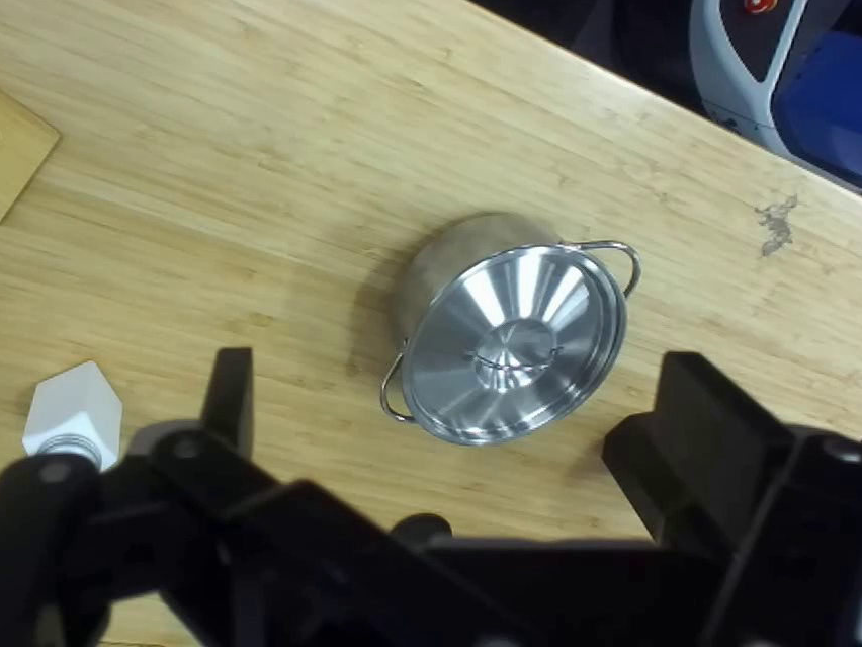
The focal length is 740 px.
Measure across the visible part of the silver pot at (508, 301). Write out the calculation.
True span: about 12.5 cm
Edge pixels: (475, 444), (533, 223)
Span in pixels = sqrt((533 - 475)^2 + (444 - 223)^2) = 228 px
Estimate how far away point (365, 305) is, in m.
0.42
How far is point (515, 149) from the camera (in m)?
0.40
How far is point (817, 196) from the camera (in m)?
0.45
